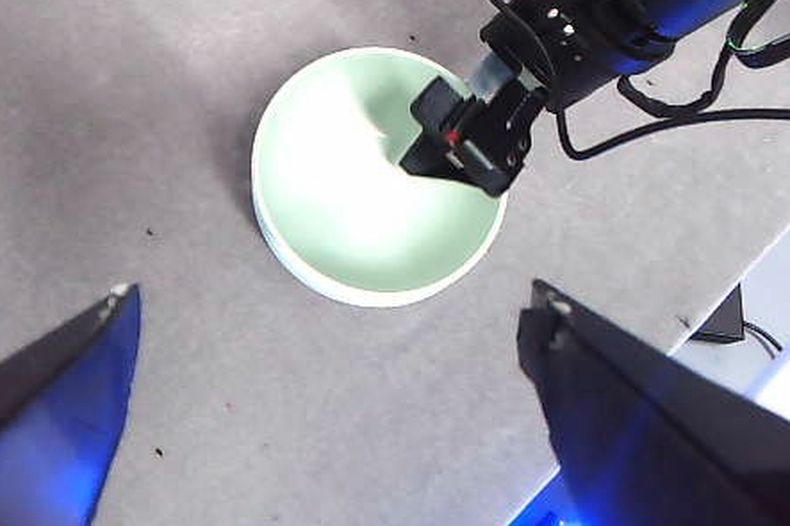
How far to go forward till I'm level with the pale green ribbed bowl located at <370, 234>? roughly 31.6 cm
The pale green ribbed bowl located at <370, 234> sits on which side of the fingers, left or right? right
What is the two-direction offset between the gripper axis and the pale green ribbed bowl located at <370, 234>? 2.2 cm to the right, 14.5 cm down
